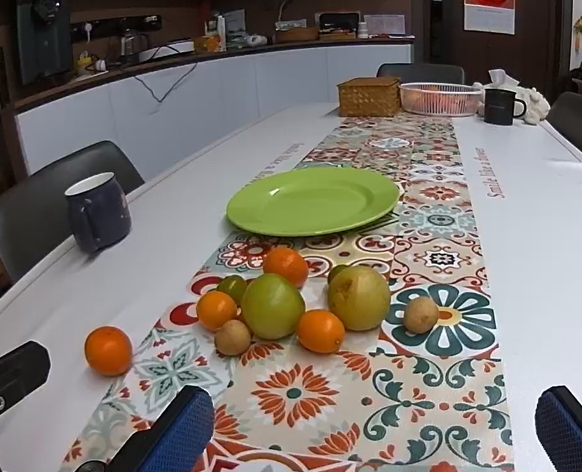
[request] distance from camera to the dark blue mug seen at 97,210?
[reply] Seen from the camera, the dark blue mug seen at 97,210 lies at a depth of 47.1 centimeters.
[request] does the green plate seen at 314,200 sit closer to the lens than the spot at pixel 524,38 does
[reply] Yep
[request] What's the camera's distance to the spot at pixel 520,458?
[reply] The spot at pixel 520,458 appears at a camera distance of 16.6 centimeters.
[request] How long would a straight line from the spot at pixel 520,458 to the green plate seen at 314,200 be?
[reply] The straight-line distance between the spot at pixel 520,458 and the green plate seen at 314,200 is 40.7 centimeters.
